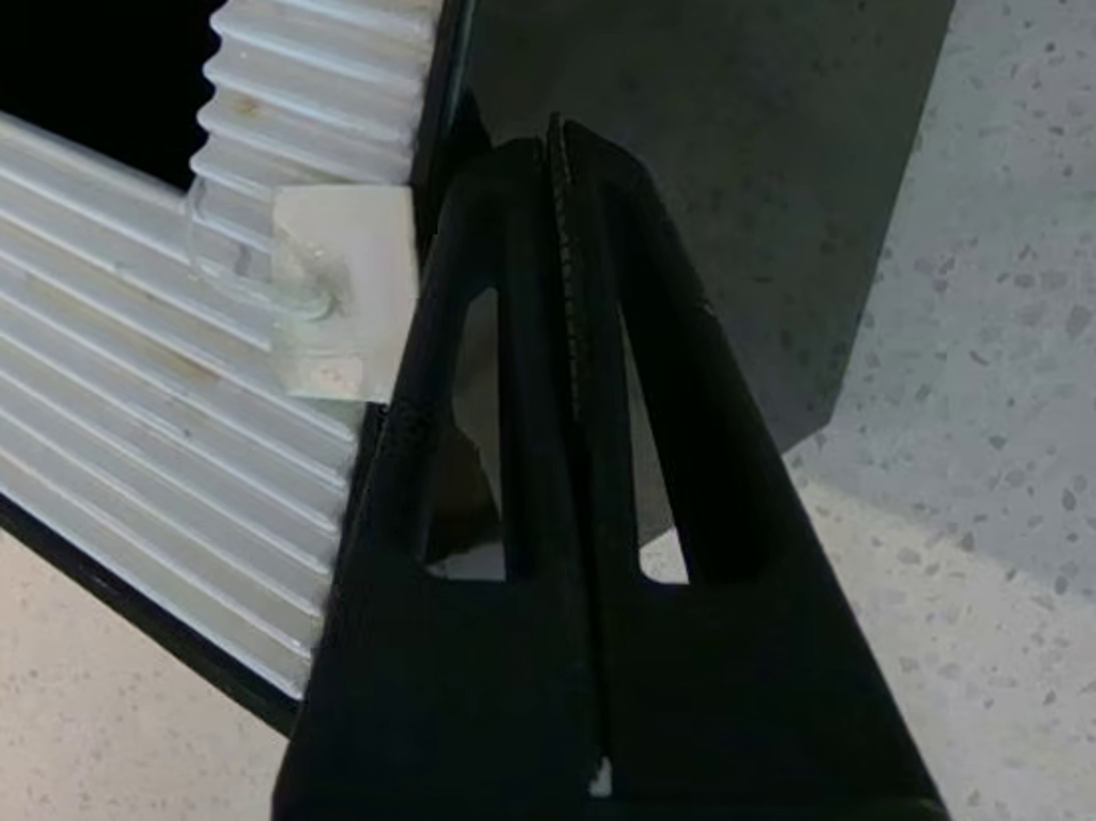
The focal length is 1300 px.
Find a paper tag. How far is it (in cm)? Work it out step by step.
Location: (345, 251)
Edge pixels: (344, 185), (344, 398)
Size in pixels = 398 - 185 = 213 px
Actual size ≈ 2.1 cm
Depth = focal length × actual size / size in pixels = 1300 × 2.1 / 213 = 12.8 cm
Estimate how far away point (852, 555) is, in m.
0.257
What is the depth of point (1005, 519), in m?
0.239
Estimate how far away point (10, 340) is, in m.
0.159
